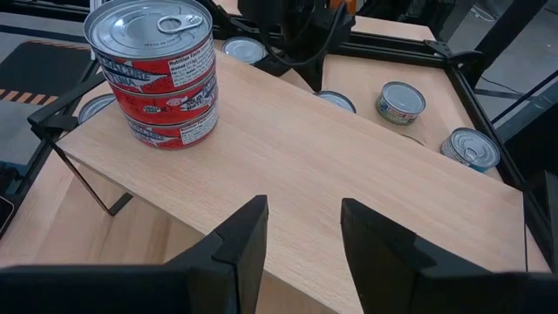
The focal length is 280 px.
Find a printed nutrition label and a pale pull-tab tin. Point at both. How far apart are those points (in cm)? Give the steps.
Printed nutrition label: at (190, 65), depth ≈ 19.3 cm
Pale pull-tab tin: at (190, 21), depth ≈ 20.4 cm
Difference in the image plane ≈ 3.7 cm
Depth difference = 20.4 − 19.3 = 1.1 cm
Straight-line distance = √(difference in the image plane² + depth difference²) = √(3.7² + 1.1²) = 3.9 cm
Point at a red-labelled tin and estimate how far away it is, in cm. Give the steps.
Location: (166, 109)
Opposite edges: (120, 107), (217, 95)
Apparent size = √((217 − 120)² + (107 − 95)²) = 98 px
Physical size ≈ 7.6 cm
Distance from the camera = focal length × physical size / apparent size = 280 × 7.6 / 98 = 21.7 cm
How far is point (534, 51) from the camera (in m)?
2.473
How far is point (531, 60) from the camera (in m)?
2.373
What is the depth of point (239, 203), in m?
0.230
